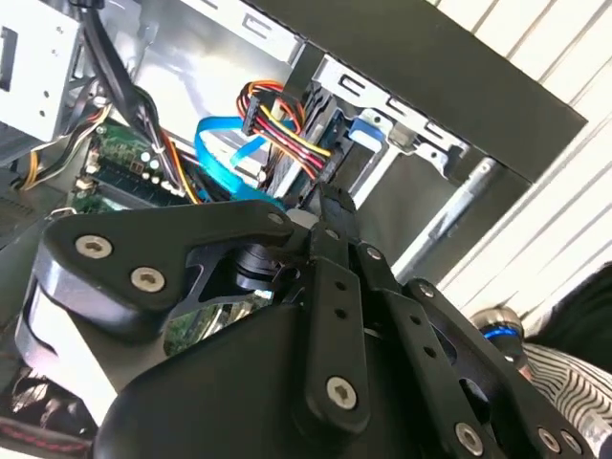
> Is the distance from the camera to point x=45, y=432 greater than the distance to point x=471, y=97?
(A) Yes
(B) No
A
> Tell me how far into the scene point x=499, y=208 sits, measured from the camera.
(A) 40.3 cm
(B) 19.4 cm
B
> Determine the distance from point x=499, y=208 to point x=138, y=111.
(A) 187.2 cm
(B) 23.4 cm
(C) 93.6 cm
(D) 46.8 cm
B
> When you look at this picture and think about how far things are from the camera, which would you say is nearer, point x=126, y=362 or point x=280, y=173?
(A) point x=126, y=362
(B) point x=280, y=173
A
> Which has the larger distance to the camera, point x=263, y=27 or point x=138, y=111?
(A) point x=138, y=111
(B) point x=263, y=27
A
